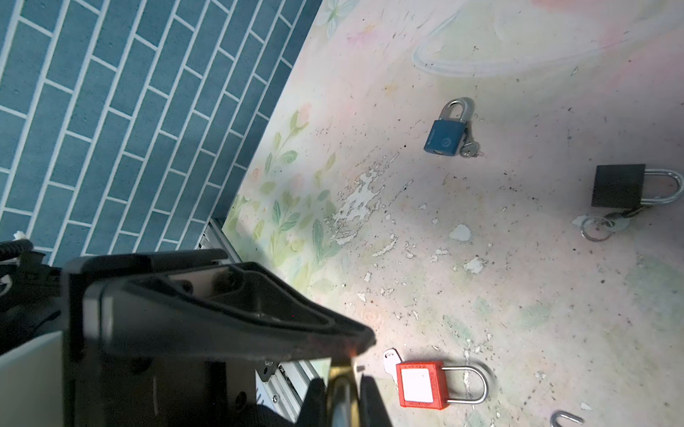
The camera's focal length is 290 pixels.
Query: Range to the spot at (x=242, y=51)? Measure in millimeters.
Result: 614 mm
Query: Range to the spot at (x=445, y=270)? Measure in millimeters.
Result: 310 mm
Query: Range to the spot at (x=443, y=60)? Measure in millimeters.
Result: 381 mm
